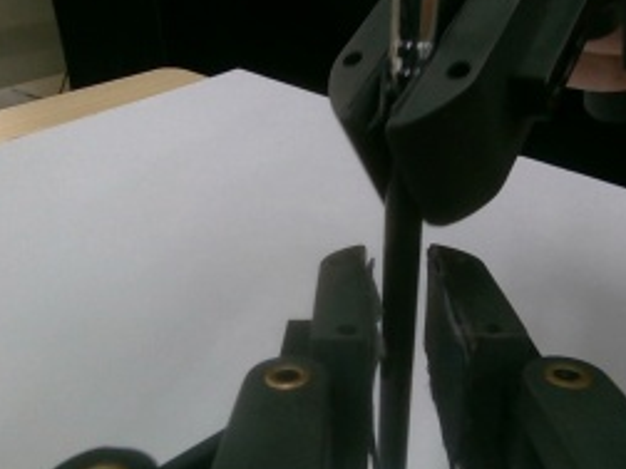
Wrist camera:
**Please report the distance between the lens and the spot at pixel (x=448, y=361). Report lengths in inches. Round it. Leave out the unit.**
3

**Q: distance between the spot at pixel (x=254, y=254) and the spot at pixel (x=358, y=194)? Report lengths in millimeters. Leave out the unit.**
114

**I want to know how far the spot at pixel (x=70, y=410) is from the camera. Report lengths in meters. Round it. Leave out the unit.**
0.23

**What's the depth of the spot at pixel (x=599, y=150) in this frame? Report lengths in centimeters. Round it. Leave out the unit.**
92

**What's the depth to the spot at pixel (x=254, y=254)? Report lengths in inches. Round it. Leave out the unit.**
13

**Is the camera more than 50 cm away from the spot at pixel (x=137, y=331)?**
no

